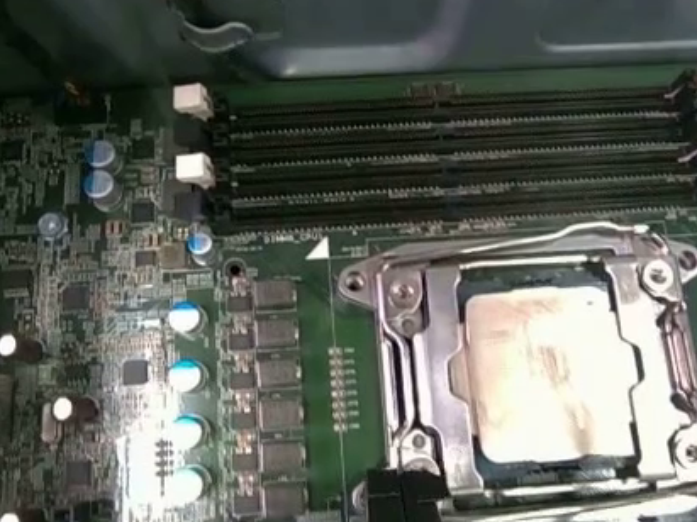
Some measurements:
Input: From the cpu cover at (669,341), how far is the spot at pixel (613,405)?
Output: Somewhere around 2.4 centimetres.
Input: I'm wondering how far the spot at pixel (575,72) is from the spot at pixel (687,33).
Output: Straight line: 3.3 centimetres.
Input: How far is the cpu cover at (669,341) from me, looking through this camera?
Output: I'd estimate 17.7 centimetres.
Input: Range to the spot at pixel (613,405)?
Output: The camera is 17.1 centimetres from the spot at pixel (613,405).
Input: The spot at pixel (102,504) vs the spot at pixel (523,122), which is nearer the lens?
Output: It's the spot at pixel (102,504).
Input: Range to the spot at pixel (687,33)?
Output: Roughly 19.3 centimetres.
Input: Give the depth of the spot at pixel (516,287) relative to the camera.
Output: That's 18.1 centimetres.
